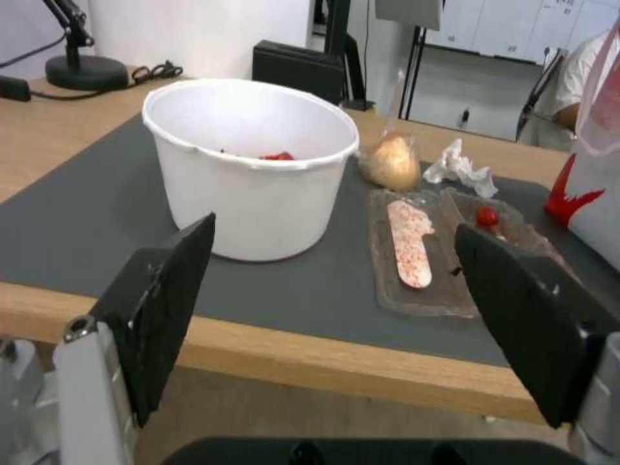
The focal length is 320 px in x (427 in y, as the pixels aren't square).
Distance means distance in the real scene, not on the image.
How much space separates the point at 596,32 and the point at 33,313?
11.933 ft

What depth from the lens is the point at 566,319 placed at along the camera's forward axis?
0.239 feet

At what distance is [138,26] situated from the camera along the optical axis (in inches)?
31.02

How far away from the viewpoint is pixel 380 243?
0.378m

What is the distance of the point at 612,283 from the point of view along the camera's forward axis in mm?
388

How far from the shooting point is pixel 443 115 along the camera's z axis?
2912 millimetres

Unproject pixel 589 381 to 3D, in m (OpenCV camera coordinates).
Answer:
(0.064, 0.025, 0.070)

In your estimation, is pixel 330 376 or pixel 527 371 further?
pixel 330 376

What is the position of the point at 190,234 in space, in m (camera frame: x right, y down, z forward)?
(-0.040, 0.000, 0.105)

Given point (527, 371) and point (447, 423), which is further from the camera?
point (447, 423)

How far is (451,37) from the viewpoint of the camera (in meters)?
2.526

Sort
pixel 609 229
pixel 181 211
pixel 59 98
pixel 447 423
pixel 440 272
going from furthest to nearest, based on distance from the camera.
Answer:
pixel 447 423, pixel 59 98, pixel 609 229, pixel 440 272, pixel 181 211

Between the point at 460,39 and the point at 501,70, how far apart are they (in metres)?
0.505

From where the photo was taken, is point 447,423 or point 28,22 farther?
point 447,423

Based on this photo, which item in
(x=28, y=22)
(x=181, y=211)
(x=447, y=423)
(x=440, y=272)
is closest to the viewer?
(x=181, y=211)

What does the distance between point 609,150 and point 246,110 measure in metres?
0.441

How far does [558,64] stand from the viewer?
1.861 metres

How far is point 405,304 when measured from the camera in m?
0.303

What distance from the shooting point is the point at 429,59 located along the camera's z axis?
2.714 meters

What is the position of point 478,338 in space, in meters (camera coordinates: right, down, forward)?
(0.158, 0.073, 0.291)

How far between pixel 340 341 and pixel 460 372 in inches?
4.05

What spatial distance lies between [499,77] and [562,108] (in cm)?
121.0

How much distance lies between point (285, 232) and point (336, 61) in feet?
1.566
